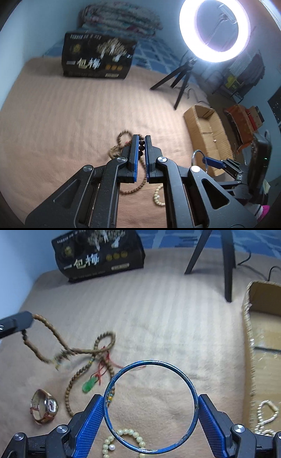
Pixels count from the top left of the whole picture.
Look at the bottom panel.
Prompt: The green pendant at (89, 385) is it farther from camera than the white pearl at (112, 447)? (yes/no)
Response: Yes

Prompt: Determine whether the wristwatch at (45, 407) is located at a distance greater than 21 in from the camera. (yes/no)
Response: No

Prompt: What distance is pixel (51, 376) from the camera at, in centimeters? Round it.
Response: Around 27 cm

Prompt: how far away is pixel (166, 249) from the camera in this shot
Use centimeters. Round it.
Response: Around 41 cm

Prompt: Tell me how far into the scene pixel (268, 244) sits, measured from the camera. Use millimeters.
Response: Around 384 mm

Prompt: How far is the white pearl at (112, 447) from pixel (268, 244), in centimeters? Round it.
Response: Around 77 cm

